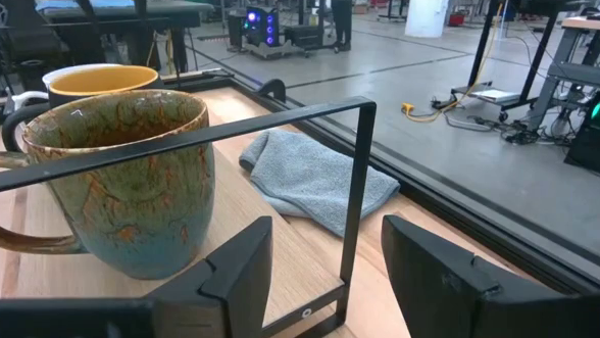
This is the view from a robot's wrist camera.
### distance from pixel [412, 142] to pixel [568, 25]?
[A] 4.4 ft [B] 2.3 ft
[A]

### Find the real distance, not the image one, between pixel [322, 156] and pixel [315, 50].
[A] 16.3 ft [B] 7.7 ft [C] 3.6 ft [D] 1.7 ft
[A]

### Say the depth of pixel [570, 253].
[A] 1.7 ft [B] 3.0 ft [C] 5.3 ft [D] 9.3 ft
[C]

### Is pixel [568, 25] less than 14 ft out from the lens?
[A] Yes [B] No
[A]

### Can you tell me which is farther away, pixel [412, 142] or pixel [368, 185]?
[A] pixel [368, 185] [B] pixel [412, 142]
[B]

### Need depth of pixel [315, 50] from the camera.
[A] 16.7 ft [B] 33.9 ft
[A]

